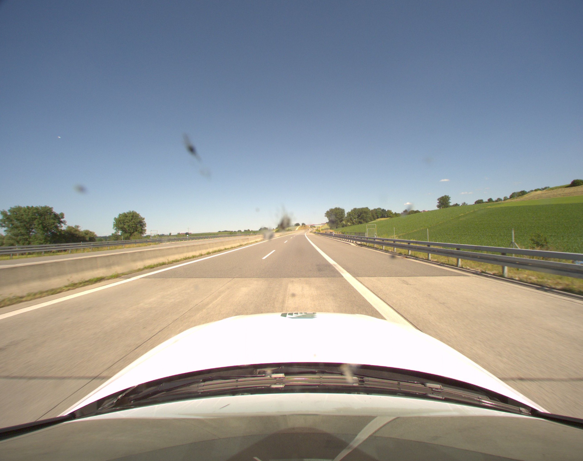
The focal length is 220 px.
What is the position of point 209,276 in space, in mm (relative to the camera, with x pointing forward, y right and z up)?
(7497, -2949, -1617)

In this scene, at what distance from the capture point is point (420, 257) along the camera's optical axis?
11.8 metres

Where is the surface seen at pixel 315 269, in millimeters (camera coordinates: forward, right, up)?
(8740, 814, -1584)

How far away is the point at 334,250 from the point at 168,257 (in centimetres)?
1108

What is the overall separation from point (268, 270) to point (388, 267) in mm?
4891

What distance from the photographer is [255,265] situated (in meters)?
9.83

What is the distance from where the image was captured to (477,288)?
5.59m

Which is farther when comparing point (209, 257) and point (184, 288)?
point (209, 257)

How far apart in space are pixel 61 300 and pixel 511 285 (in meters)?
11.3

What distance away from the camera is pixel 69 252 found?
19.7 meters

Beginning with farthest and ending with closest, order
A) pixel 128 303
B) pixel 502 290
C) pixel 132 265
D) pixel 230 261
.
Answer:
1. pixel 230 261
2. pixel 132 265
3. pixel 502 290
4. pixel 128 303

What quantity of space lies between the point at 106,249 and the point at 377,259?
92.4ft

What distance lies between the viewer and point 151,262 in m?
9.89

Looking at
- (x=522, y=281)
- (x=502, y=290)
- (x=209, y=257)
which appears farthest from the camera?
(x=209, y=257)

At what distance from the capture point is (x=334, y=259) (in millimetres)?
11808

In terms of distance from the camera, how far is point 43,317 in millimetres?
4069

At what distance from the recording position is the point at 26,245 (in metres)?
16.9

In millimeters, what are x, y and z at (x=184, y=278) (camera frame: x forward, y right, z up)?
(7374, -3753, -1645)

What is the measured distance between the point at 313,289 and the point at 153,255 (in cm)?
849

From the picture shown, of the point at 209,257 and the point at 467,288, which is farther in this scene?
the point at 209,257

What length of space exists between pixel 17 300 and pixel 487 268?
45.9 feet

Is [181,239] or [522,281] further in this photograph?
[181,239]

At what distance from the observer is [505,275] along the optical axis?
692cm
